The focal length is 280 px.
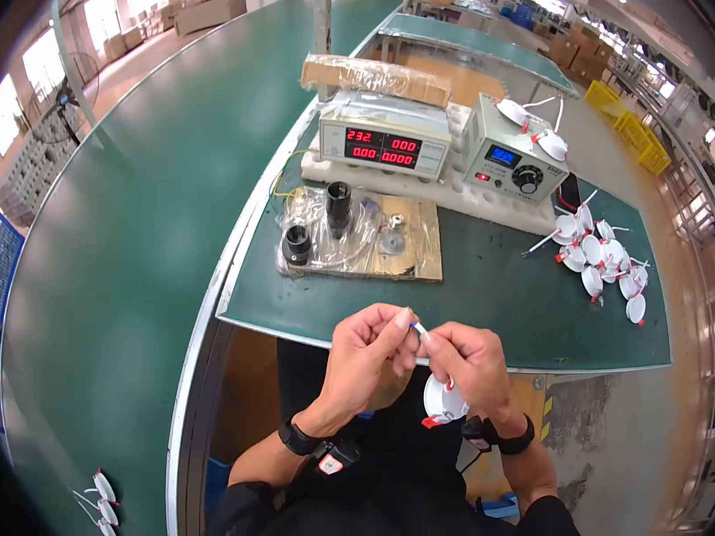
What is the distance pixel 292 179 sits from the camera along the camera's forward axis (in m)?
0.534

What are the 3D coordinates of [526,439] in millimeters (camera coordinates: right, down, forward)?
(208, 220, 247)

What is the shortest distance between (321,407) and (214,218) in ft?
6.227

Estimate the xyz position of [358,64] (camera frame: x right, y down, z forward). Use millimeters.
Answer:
(-6, -397, 428)

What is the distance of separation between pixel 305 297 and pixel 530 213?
19.16 inches

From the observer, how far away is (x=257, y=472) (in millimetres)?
271

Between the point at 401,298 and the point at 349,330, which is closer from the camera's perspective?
the point at 349,330

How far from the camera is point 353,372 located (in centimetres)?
24.9

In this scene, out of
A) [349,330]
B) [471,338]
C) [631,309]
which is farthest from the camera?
[631,309]

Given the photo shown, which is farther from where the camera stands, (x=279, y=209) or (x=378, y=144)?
(x=279, y=209)

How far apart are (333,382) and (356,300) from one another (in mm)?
191

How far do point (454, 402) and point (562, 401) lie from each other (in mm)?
1331

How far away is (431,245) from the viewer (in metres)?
0.463

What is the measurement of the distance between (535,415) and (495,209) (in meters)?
1.155

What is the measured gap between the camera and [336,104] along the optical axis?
1.288 feet

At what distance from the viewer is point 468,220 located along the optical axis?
51.1cm

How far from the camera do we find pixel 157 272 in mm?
1524

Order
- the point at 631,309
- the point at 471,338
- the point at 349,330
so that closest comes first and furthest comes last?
the point at 471,338, the point at 349,330, the point at 631,309

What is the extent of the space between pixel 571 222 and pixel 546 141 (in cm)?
20.0

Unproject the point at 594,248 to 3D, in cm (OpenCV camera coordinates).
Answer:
(55.4, -4.4, 46.6)

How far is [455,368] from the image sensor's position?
24.6 centimetres

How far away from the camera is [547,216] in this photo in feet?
1.555

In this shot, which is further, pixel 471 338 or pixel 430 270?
pixel 430 270
